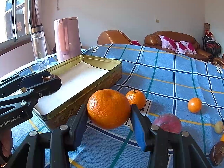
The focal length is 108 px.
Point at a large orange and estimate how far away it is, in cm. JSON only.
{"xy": [108, 108], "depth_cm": 9.8}
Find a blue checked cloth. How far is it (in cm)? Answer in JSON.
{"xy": [185, 77], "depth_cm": 31.8}
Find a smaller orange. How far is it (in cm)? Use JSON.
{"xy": [136, 99], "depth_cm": 20.9}
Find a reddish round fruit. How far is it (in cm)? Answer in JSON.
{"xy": [168, 123], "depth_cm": 13.2}
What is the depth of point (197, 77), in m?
0.30
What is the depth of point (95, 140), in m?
0.16
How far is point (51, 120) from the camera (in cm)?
15.6
